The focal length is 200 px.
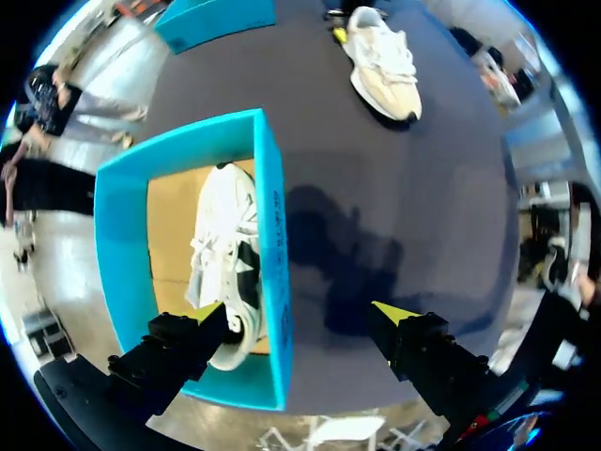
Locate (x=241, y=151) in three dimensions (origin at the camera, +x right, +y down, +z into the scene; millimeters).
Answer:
(-85, -117, 273)

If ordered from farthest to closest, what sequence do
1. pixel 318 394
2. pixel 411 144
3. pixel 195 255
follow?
1. pixel 318 394
2. pixel 411 144
3. pixel 195 255

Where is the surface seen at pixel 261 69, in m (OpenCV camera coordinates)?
(-0.078, -0.332, 0.308)

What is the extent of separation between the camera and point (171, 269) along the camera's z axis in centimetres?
32.5

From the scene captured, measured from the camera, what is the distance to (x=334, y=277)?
0.32m

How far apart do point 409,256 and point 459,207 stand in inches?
6.22

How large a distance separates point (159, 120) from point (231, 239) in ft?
1.21

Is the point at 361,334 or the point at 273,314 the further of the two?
the point at 361,334

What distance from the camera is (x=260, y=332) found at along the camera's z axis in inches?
11.65

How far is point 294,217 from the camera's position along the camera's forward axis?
0.32m

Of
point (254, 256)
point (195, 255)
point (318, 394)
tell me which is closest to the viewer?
point (195, 255)

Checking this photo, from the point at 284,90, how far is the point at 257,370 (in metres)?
0.51

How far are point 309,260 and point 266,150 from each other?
0.624ft

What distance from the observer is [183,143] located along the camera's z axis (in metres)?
0.20

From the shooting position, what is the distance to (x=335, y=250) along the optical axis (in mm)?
316

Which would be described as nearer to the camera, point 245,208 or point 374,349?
point 245,208

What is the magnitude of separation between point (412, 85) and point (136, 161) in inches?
17.95

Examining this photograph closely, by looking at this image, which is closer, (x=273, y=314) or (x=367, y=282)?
(x=273, y=314)

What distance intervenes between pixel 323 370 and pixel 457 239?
1.242ft

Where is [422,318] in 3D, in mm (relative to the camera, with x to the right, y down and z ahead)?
(53, 38, 67)

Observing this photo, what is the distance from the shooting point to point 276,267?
0.22 meters

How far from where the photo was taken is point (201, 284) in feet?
0.72

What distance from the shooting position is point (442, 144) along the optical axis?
29.8cm
